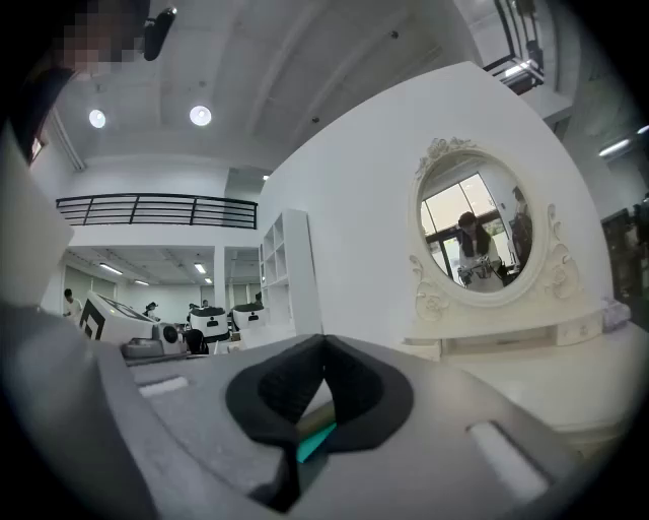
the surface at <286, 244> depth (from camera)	129cm
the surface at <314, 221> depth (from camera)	139cm
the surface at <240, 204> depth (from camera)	353cm
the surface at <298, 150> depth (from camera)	179cm
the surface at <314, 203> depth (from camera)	140cm
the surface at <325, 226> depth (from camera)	127cm
